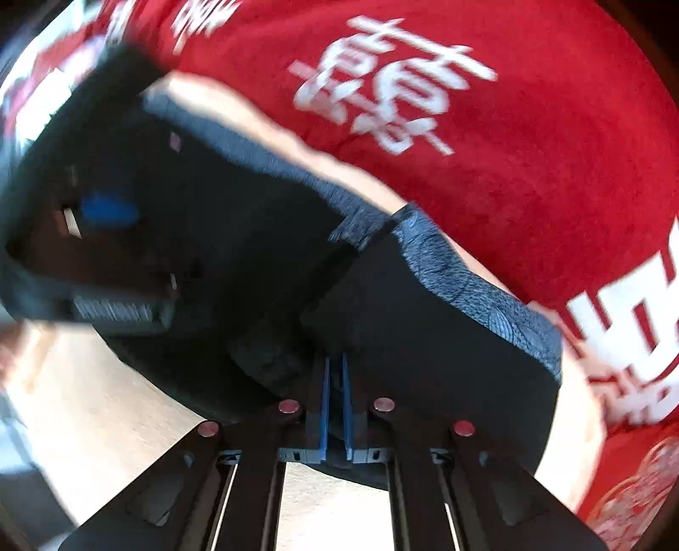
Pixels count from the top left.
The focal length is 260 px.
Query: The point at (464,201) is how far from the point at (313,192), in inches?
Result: roughly 5.2 in
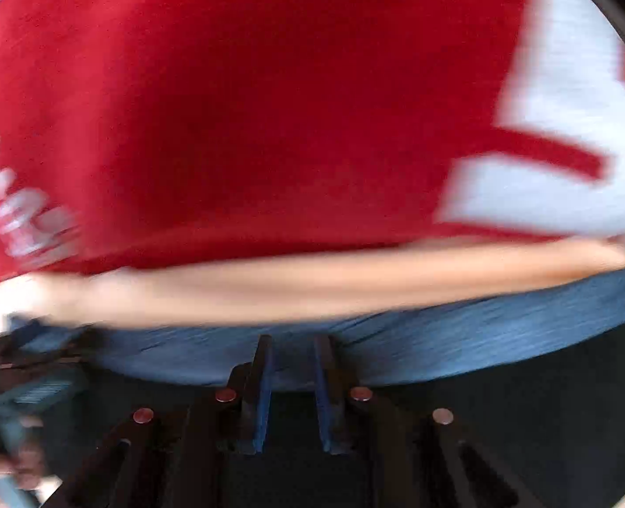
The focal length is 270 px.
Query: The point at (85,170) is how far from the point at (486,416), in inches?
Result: roughly 8.2 in
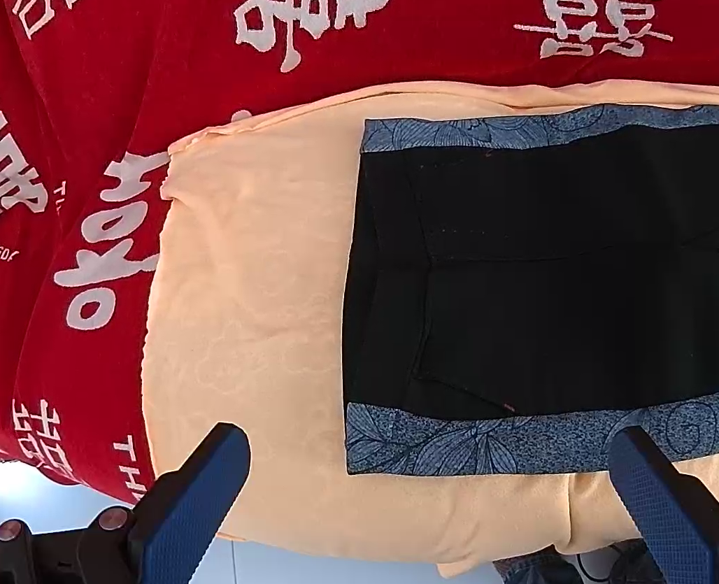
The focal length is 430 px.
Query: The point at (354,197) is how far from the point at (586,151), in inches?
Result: roughly 10.1 in
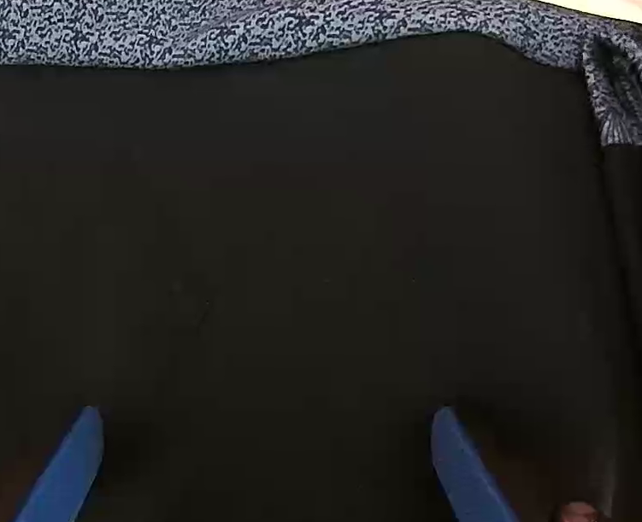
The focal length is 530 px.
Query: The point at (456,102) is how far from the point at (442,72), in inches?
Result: roughly 0.4 in
